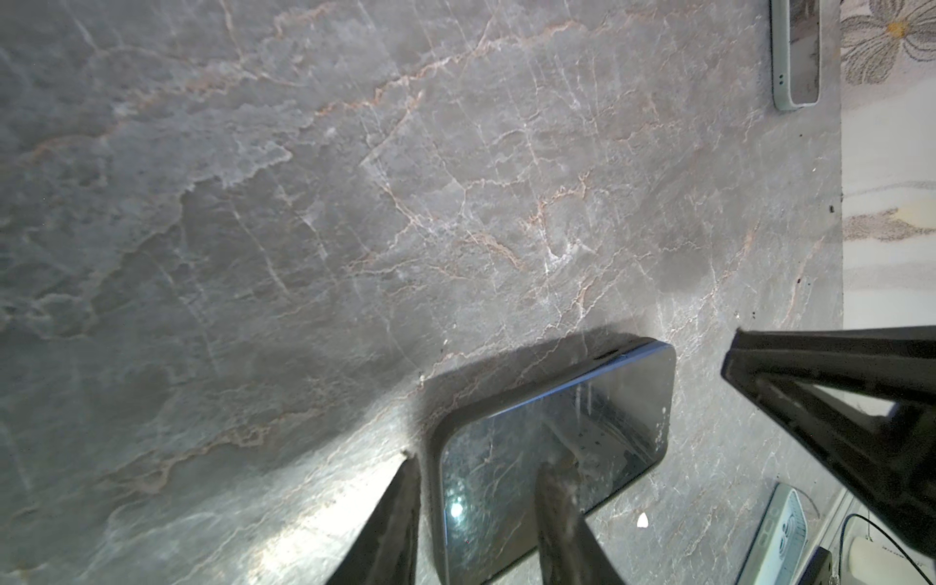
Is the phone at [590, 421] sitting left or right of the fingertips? right
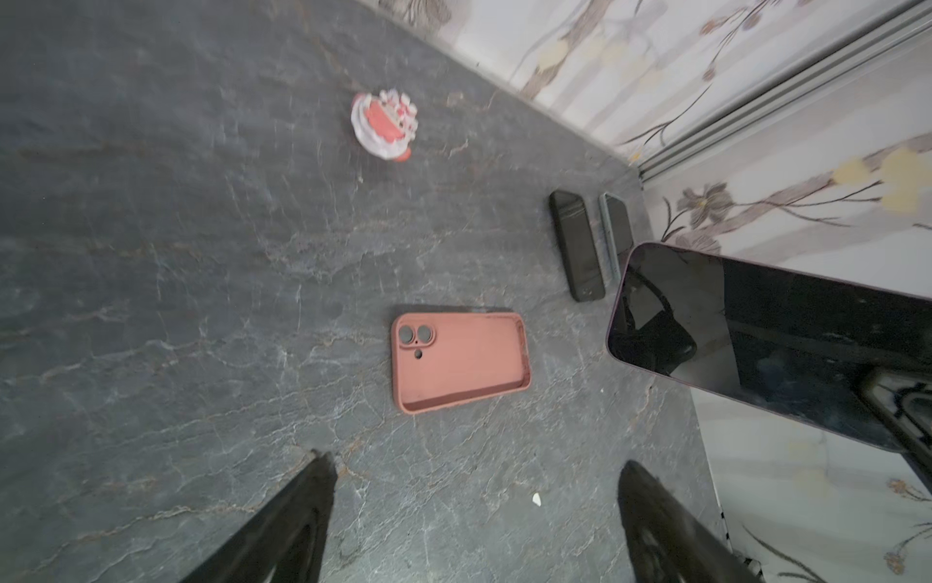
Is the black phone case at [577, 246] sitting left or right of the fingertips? right
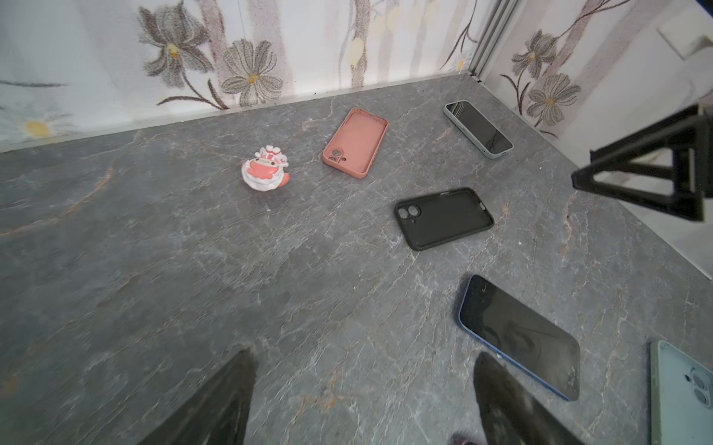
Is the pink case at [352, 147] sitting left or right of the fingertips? left
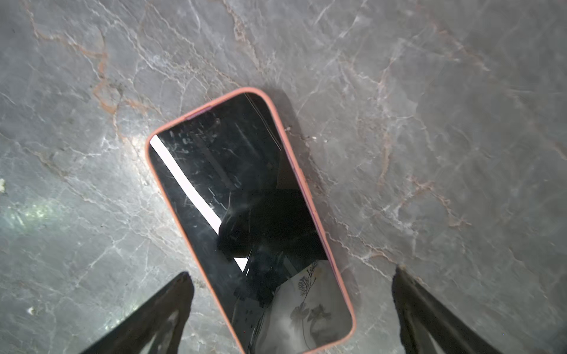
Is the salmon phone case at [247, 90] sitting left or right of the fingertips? left
